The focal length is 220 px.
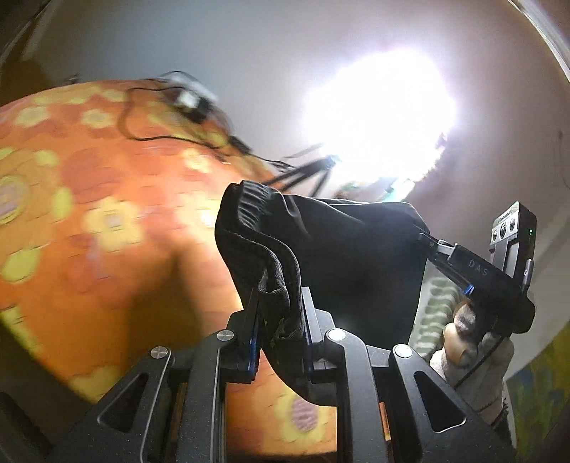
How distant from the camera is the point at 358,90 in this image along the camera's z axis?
0.454 meters

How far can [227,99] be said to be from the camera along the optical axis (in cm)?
50.3

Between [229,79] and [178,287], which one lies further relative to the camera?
[229,79]

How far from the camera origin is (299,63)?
17.03 inches

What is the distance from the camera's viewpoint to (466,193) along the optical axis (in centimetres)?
58.9

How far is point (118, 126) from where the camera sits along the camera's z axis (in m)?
0.243

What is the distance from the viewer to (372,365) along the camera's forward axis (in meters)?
0.062

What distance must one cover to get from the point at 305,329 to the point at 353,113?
22.67 inches

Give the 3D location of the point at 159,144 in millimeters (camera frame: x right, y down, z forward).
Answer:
(-203, -153, 301)

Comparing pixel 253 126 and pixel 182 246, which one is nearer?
pixel 182 246

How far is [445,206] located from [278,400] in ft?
2.652

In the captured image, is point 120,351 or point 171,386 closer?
point 171,386

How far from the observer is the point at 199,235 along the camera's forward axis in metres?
0.269

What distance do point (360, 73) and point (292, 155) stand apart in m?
0.309

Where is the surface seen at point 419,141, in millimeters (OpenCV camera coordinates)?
(387, -261, 477)

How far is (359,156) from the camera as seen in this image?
55.3 centimetres

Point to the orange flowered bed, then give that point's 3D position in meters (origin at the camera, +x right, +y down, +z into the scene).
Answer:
[107,228], at (-0.172, -0.007, 0.167)

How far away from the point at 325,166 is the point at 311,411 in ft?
1.531
